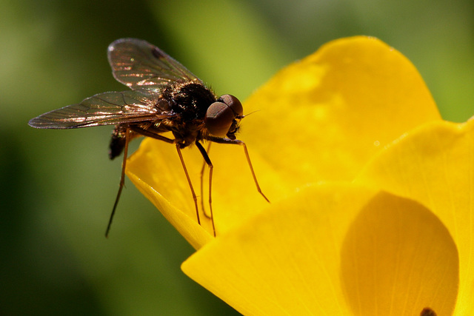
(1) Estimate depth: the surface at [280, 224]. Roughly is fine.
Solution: 1 inch
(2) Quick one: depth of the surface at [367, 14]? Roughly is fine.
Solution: 2 inches
